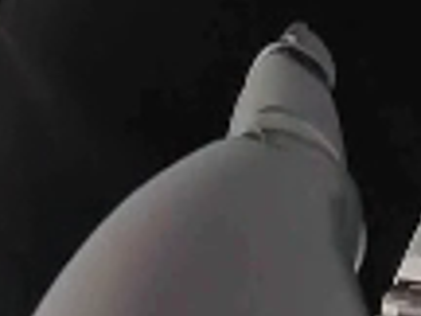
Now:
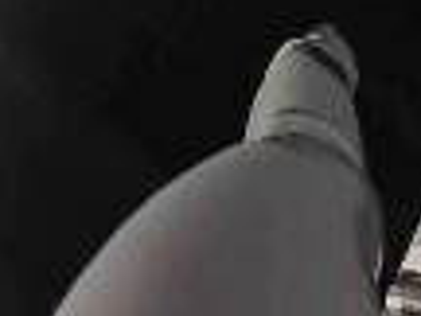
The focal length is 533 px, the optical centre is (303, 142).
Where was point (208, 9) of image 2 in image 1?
[232, 39]
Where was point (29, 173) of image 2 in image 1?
[48, 189]
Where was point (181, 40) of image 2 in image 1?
[203, 69]
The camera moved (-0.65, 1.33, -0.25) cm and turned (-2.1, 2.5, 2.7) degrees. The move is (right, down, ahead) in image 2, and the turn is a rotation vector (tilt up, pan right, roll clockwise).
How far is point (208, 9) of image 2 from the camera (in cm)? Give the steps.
Match in image 1: (232, 39)
Lens distortion: too large to triangulate
Depth ≈ 83.4 cm
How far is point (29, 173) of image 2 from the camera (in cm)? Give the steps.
Match in image 1: (48, 189)
Lens distortion: too large to triangulate
Depth ≈ 93.6 cm
